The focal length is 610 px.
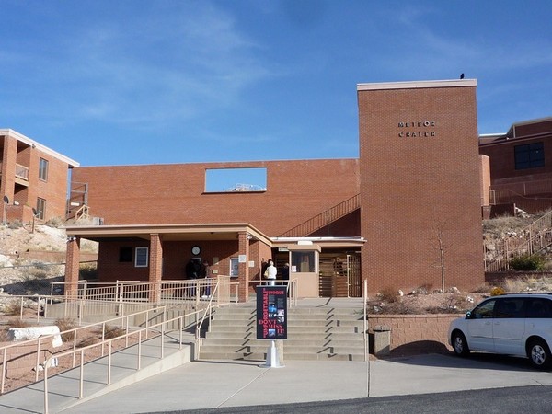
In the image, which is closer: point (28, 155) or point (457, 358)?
point (457, 358)

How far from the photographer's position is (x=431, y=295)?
75.2 ft

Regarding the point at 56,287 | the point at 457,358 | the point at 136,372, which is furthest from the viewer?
the point at 56,287

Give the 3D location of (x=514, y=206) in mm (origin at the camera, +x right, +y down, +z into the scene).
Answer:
(16424, -32, 41750)

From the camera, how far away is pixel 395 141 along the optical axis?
30906 millimetres

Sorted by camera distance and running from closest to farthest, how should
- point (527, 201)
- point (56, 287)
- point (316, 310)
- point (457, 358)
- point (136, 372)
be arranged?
point (136, 372), point (457, 358), point (316, 310), point (56, 287), point (527, 201)

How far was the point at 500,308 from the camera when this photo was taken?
580 inches

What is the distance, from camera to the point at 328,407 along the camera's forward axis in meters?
9.44

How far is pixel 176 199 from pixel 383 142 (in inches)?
596

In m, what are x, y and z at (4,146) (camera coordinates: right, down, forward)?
(-18.90, -4.19, 42.19)

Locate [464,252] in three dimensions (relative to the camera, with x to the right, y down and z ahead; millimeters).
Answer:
(9131, 2210, 29453)

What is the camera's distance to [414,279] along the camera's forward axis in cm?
2966

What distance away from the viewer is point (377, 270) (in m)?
30.0

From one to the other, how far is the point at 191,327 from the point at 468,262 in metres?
15.4

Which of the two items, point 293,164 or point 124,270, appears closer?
point 124,270

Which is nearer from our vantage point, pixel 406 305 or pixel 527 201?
pixel 406 305

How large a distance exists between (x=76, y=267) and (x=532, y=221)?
28.1 meters

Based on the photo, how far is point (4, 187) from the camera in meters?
41.8

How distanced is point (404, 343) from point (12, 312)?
47.8 feet

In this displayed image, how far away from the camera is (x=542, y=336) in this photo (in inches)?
519

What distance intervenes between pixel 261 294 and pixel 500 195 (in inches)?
1410

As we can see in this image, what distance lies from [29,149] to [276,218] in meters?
20.3

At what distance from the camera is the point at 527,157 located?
49562 mm
